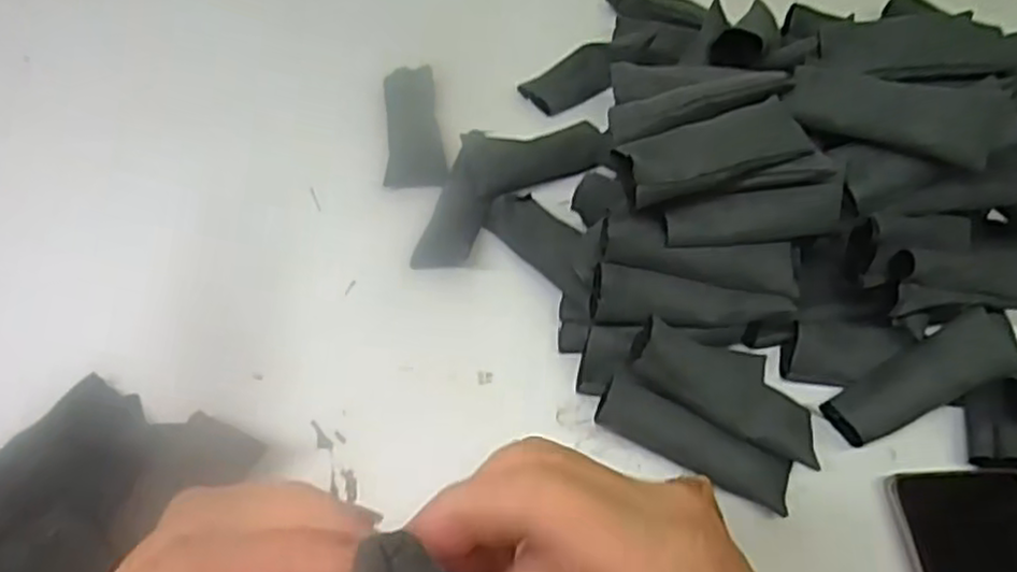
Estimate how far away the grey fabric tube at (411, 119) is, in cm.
53.7
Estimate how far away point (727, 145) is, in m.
0.382
